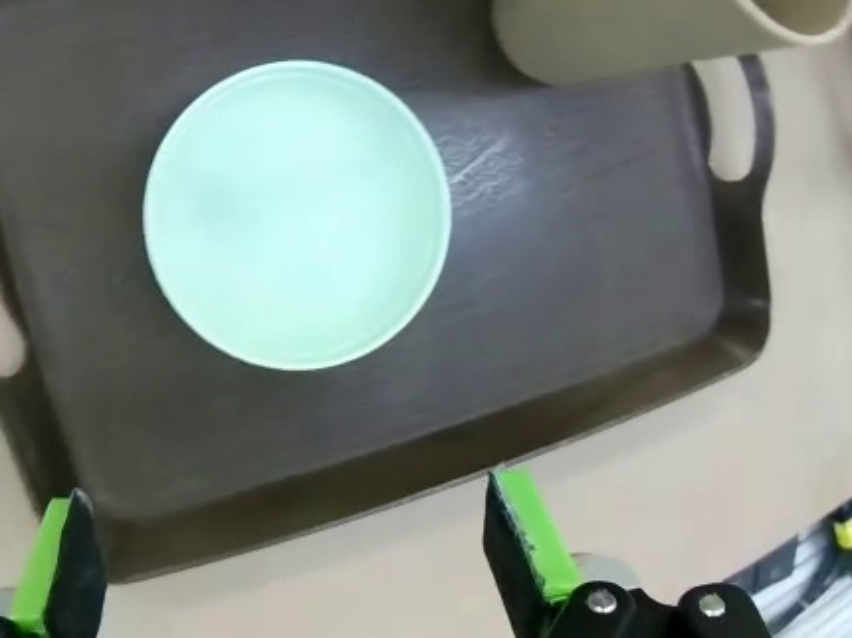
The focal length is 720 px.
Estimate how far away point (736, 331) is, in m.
0.369
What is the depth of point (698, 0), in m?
0.192
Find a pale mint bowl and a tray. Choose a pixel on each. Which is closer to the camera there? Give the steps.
Pale mint bowl: pixel (298, 195), depth: about 27.9 cm
Tray: pixel (603, 290), depth: about 35.6 cm
Compare the depths: 27.9 < 35.6
Answer: pale mint bowl
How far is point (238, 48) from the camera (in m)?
0.304
